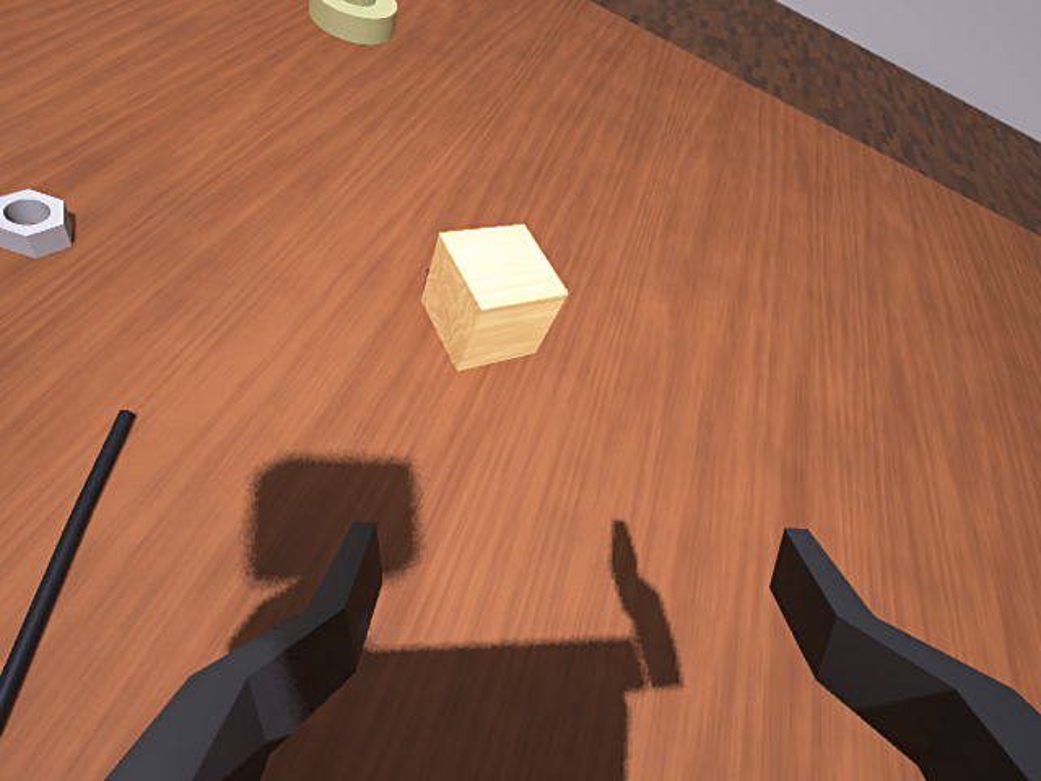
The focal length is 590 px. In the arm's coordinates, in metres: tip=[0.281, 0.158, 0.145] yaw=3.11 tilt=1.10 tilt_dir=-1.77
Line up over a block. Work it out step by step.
Block: at (490, 295)
Where the gripper would land if lowered vertically: (488, 631)
Gap right in the picture ≈ -0.019 m
Gap up in the picture ≈ 0.134 m
Picture right, in the arm's axes = (cos(yaw), sin(yaw)) = (cos(3.11), sin(3.11)) = (-1.000, 0.032)
Picture up, in the arm's axes = (-sin(yaw), cos(yaw)) = (-0.032, -1.000)
Move = gap right × picture right + gap up × picture up = -0.019 × (-1.000, 0.032) + 0.134 × (-0.032, -1.000) = (0.015, -0.135) m
Goal = tip + move = (0.281, 0.158) + (0.015, -0.135) = (0.296, 0.023) m
Distance to move = √(0.015² + (-0.135)²) = 0.136 m
Lined up before the move (within 0.02 m)? 0.136 ≥ 0.02, so no
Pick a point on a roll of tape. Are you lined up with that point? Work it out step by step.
Roll of tape: at (355, 18)
Where the gripper would land if lowered vertically: (488, 631)
Gap right in the picture ≈ -0.125 m
Gap up in the picture ≈ 0.407 m
Picture right, in the arm's axes = (cos(yaw), sin(yaw)) = (cos(3.11), sin(3.11)) = (-1.000, 0.032)
Picture up, in the arm's axes = (-sin(yaw), cos(yaw)) = (-0.032, -1.000)
Move = gap right × picture right + gap up × picture up = -0.125 × (-1.000, 0.032) + 0.407 × (-0.032, -1.000) = (0.112, -0.411) m
Goal = tip + move = (0.281, 0.158) + (0.112, -0.411) = (0.393, -0.253) m
Distance to move = √(0.112² + (-0.411)²) = 0.426 m
Lined up (within 0.02 m)? 0.426 ≥ 0.02, so no
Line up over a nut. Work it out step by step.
Nut: at (34, 212)
Where the gripper would land if lowered vertically: (488, 631)
Gap right in the picture ≈ -0.223 m
Gap up in the picture ≈ 0.159 m
Picture right, in the arm's axes = (cos(yaw), sin(yaw)) = (cos(3.11), sin(3.11)) = (-1.000, 0.032)
Picture up, in the arm's axes = (-sin(yaw), cos(yaw)) = (-0.032, -1.000)
Move = gap right × picture right + gap up × picture up = -0.223 × (-1.000, 0.032) + 0.159 × (-0.032, -1.000) = (0.218, -0.166) m
Goal = tip + move = (0.281, 0.158) + (0.218, -0.166) = (0.499, -0.008) m
Distance to move = √(0.218² + (-0.166)²) = 0.274 m
Lined up before the move (within 0.02 m)? 0.274 ≥ 0.02, so no
